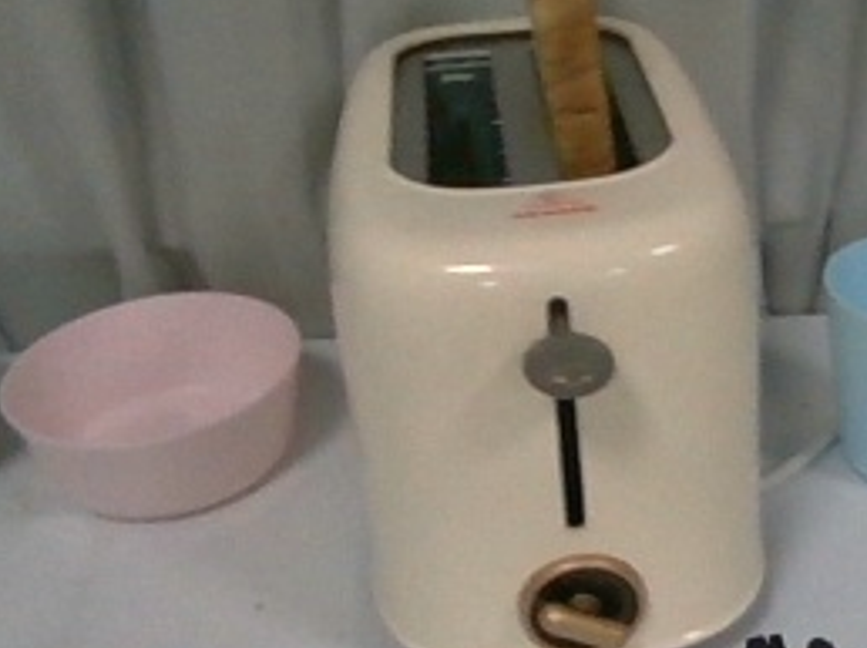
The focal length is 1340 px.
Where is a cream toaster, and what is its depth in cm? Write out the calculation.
Location: (546, 334)
Endpoints: (340, 360), (759, 330)
Size in pixels = sqrt((759 - 340)^2 + (360 - 330)^2) = 420 px
Actual size ≈ 12.5 cm
Depth = focal length * actual size / size in pixels = 1340 * 12.5 / 420 = 39.9 cm
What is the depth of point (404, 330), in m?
0.375
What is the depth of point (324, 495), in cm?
54.1
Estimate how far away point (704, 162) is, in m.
0.410
